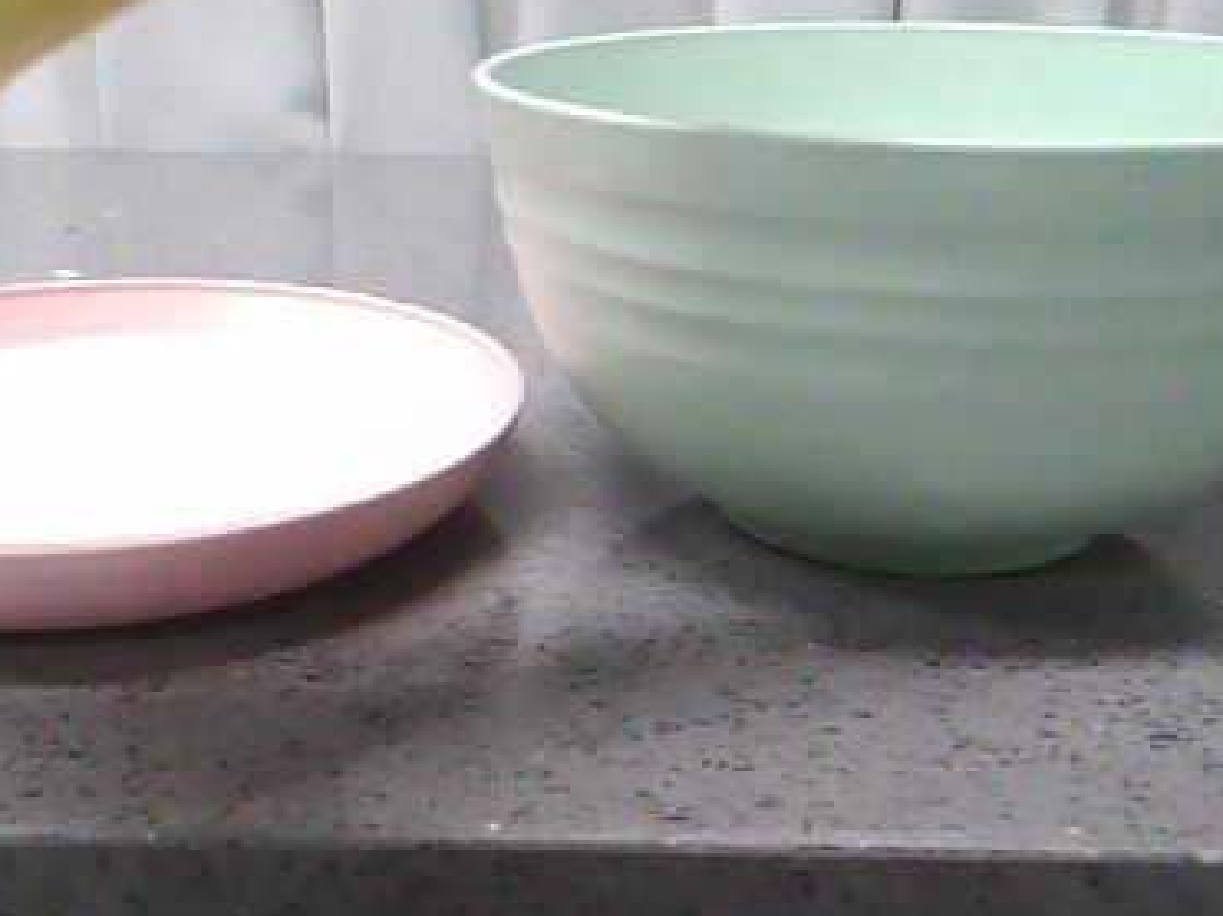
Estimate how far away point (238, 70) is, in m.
0.82
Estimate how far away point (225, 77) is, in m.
0.82
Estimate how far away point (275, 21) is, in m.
0.81
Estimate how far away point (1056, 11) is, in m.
0.82
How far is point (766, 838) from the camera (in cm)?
25.1
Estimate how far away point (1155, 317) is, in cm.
26.7
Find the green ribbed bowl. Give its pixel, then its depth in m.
(888, 294), 0.267 m
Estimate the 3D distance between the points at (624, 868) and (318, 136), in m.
0.66
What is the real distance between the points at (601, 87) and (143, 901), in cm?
24.4
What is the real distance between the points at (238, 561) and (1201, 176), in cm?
17.3
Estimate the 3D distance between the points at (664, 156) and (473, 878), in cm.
12.5
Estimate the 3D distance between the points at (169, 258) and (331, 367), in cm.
44.7
